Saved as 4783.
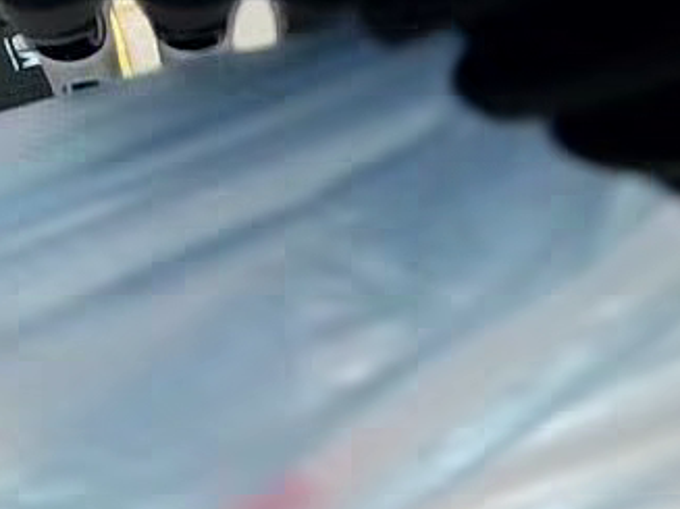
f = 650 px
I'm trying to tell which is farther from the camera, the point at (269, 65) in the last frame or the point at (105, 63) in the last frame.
the point at (105, 63) in the last frame
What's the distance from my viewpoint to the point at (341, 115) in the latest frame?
165 millimetres
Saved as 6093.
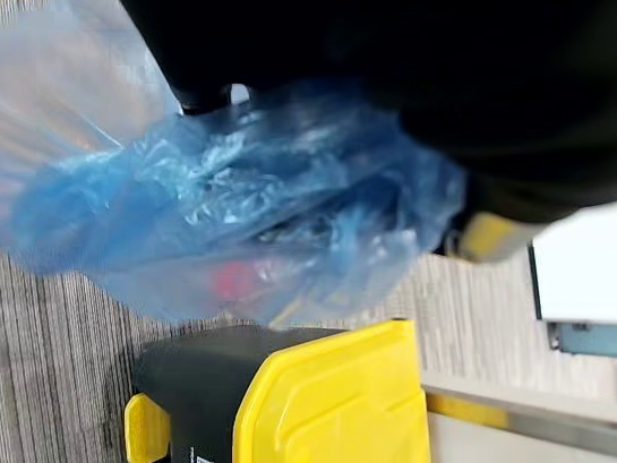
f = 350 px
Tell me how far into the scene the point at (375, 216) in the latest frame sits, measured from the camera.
96 millimetres
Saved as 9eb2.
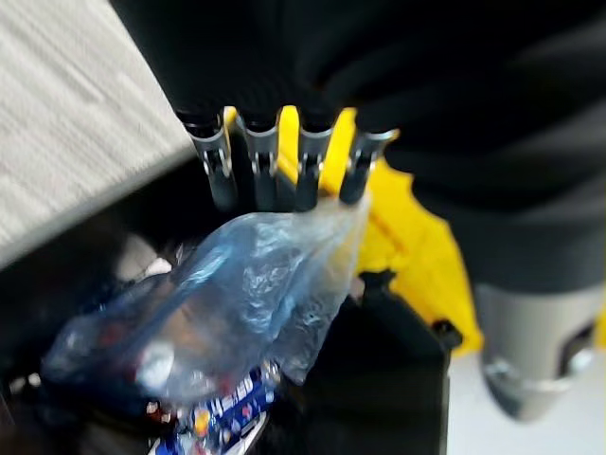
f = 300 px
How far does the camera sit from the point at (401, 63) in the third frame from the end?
151 millimetres
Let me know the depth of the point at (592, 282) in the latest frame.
121 millimetres
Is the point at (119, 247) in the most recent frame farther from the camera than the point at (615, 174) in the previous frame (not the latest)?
yes
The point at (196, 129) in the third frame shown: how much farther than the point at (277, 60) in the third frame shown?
36 millimetres
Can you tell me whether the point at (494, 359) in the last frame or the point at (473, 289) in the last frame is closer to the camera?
the point at (473, 289) in the last frame
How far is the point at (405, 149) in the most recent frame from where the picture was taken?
68 millimetres
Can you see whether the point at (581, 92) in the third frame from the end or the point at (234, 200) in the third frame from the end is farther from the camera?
the point at (234, 200) in the third frame from the end
